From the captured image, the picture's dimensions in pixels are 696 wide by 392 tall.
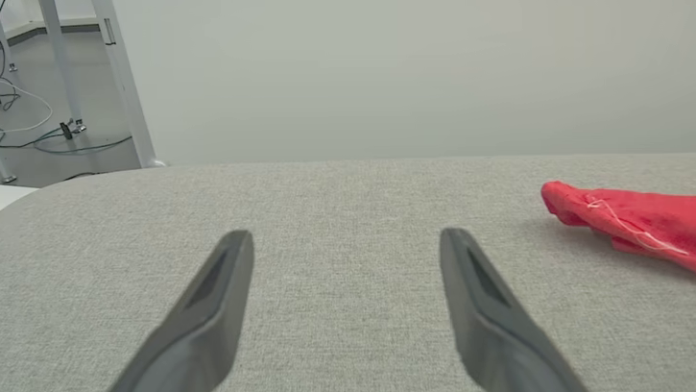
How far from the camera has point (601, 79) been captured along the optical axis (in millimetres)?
626

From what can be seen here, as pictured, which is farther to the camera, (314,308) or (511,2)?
(511,2)

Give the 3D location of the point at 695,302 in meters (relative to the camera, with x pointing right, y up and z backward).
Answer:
(0.191, -0.059, -0.260)

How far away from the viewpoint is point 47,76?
6.761 feet

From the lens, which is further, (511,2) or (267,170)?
(511,2)

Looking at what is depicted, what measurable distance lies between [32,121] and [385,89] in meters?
1.510

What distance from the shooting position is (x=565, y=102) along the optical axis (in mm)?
645

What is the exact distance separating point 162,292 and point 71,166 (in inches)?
48.05

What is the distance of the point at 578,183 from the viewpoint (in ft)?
1.253

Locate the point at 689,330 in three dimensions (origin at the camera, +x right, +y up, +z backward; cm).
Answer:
(17.7, -7.0, -24.3)

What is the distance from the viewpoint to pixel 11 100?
180.3 cm

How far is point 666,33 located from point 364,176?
1.500ft

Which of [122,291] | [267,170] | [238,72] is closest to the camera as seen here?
[122,291]

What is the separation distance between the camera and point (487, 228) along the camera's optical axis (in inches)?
12.87

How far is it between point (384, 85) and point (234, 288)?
588mm

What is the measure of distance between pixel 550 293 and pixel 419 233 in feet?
0.298

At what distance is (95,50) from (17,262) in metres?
2.518

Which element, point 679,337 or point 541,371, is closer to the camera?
point 541,371

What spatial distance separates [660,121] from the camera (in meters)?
0.651

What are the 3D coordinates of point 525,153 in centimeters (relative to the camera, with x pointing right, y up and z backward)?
(25.4, 6.1, -68.4)

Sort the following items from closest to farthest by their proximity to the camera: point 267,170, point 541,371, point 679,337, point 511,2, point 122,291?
point 541,371
point 679,337
point 122,291
point 267,170
point 511,2

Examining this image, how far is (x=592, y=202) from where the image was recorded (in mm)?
292

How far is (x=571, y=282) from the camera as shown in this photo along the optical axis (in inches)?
10.84
